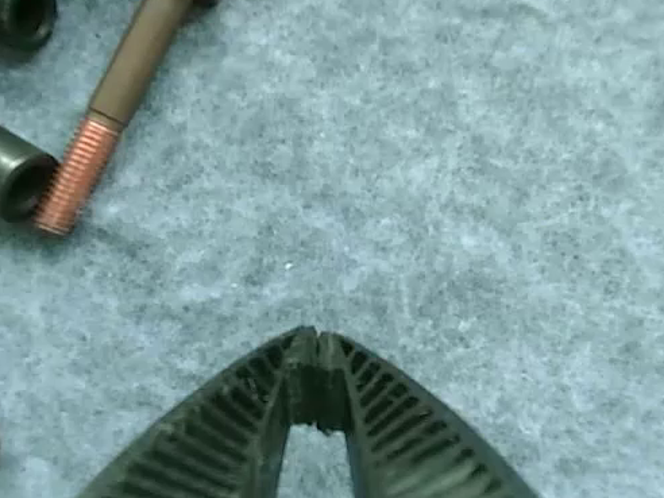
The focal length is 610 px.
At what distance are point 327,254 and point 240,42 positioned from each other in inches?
2.22

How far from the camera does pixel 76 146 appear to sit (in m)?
0.14

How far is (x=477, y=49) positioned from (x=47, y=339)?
0.396 feet

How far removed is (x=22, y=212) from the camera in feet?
0.46

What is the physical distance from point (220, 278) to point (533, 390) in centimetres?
7.5

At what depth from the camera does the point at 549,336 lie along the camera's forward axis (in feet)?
0.45

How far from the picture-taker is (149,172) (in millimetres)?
145

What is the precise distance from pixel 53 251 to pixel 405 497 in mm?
102

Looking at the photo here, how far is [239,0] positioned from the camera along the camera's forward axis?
150mm

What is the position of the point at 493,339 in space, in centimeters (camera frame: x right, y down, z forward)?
(3.6, 2.0, 13.6)

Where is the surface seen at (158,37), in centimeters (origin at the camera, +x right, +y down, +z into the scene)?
(-4.0, -4.9, 14.1)

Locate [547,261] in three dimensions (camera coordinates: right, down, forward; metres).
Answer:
(0.049, 0.003, 0.138)

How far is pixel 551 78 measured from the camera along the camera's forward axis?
14.3cm

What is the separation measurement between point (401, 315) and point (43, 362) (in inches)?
3.20

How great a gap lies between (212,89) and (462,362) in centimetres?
8.7

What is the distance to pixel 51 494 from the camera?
0.453 feet

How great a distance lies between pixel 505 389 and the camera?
135mm

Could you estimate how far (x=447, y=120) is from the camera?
0.14 metres
